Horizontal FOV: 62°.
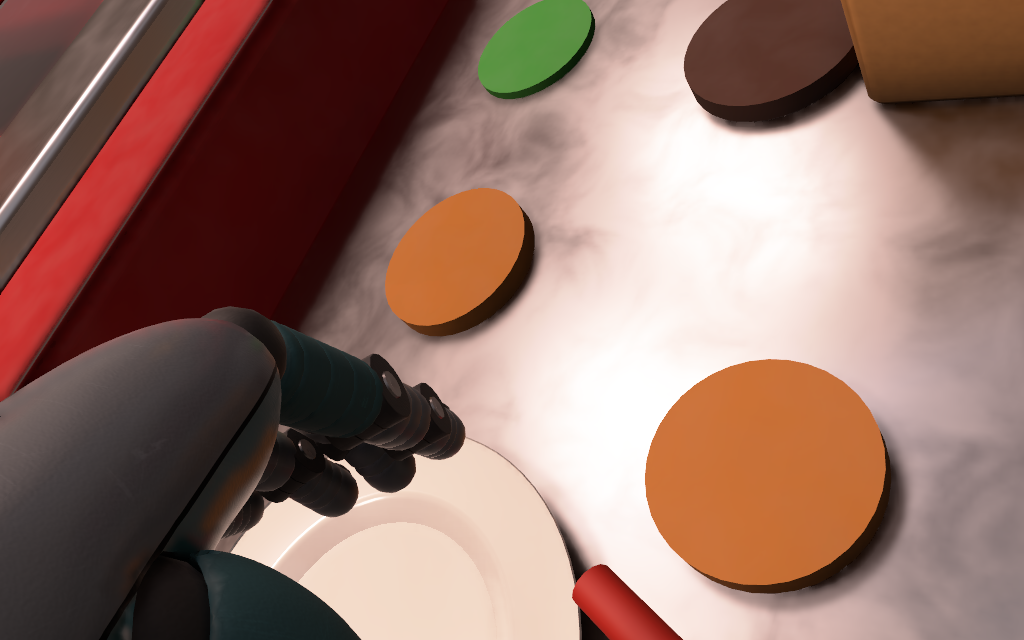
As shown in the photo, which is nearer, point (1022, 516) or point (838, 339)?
point (1022, 516)

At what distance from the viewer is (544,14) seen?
0.671 meters

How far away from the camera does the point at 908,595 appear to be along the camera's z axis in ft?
1.106

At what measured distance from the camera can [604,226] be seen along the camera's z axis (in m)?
0.527

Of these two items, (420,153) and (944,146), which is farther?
(420,153)

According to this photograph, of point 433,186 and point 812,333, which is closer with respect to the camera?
point 812,333

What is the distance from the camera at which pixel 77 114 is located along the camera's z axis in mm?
545

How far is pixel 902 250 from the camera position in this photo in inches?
16.38

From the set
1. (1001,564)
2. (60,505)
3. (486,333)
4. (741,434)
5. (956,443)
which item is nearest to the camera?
(60,505)

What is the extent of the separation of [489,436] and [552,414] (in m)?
0.041

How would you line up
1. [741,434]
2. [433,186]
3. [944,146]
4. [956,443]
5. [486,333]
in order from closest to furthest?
1. [956,443]
2. [741,434]
3. [944,146]
4. [486,333]
5. [433,186]

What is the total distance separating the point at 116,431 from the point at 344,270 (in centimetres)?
55.2

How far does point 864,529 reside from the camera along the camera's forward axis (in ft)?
1.134

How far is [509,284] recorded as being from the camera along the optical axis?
53.2 cm

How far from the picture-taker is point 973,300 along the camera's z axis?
0.385m

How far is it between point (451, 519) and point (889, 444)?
0.221 meters

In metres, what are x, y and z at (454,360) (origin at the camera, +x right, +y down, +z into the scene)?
(-0.036, 0.025, 0.533)

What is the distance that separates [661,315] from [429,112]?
31.9 centimetres

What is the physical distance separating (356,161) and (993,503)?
60.4 cm

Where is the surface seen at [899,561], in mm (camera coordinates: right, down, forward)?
(157, 98, 345)

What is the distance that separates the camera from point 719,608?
1.219ft

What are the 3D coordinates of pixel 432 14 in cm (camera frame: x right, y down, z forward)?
(-7.9, -30.5, 84.8)

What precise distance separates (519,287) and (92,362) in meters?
0.429
